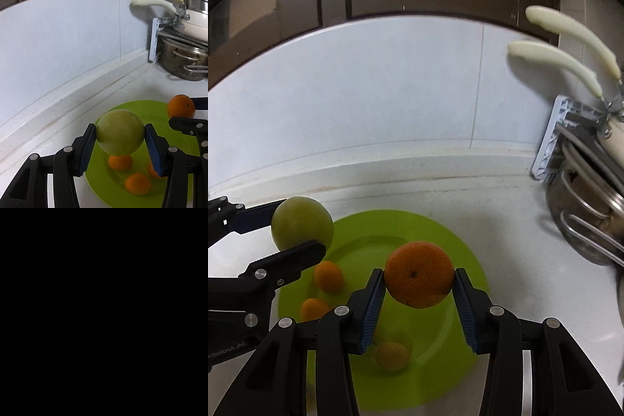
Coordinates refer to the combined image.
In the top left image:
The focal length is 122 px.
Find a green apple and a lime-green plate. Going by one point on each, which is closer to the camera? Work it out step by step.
Green apple: pixel (120, 132), depth ≈ 10.0 cm
Lime-green plate: pixel (101, 188), depth ≈ 13.4 cm
Depths: 10.0 < 13.4
Closer to the camera: green apple
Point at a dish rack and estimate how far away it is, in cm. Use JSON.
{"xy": [190, 40], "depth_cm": 27.5}
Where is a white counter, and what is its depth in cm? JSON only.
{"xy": [131, 83], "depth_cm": 34.0}
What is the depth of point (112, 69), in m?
0.32
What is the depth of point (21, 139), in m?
0.18
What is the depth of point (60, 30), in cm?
17.9
